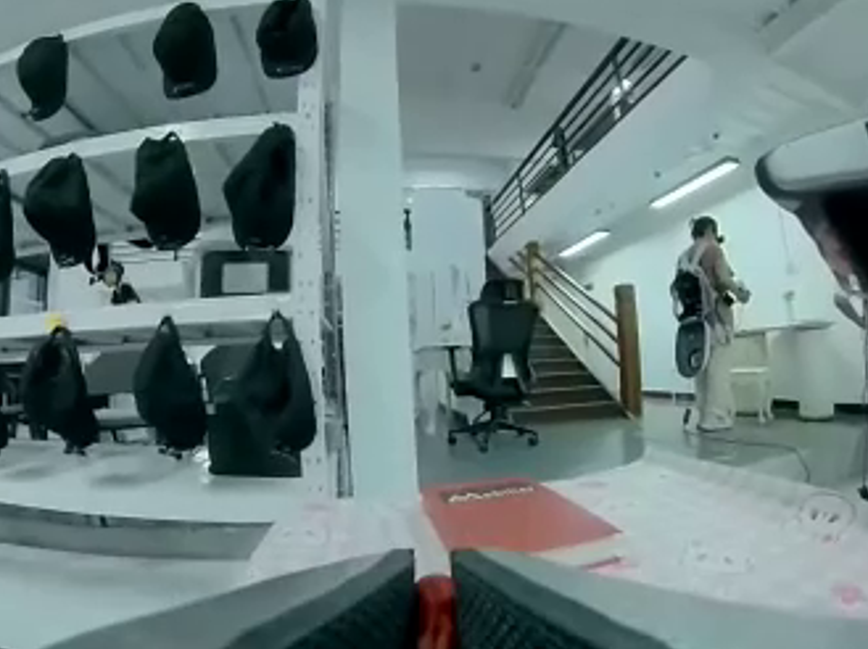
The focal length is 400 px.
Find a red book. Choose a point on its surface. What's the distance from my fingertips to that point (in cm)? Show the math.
Where the fingertips would meet: at (450, 541), depth ≈ 11.0 cm
Red book: at (523, 521), depth ≈ 44.3 cm
Forward = object depth - fingertip depth = 44.3 - 11.0 = 33.3 cm
Right of the fingertips ≈ 11.0 cm
Down from the fingertips ≈ 13.8 cm
Straight-line distance = √(forward² + right² + down²) = √(33.3² + 11.0² + 13.8²) = 37.7 cm
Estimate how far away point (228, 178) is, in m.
0.708
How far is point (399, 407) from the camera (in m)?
1.312
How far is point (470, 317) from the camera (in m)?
2.598
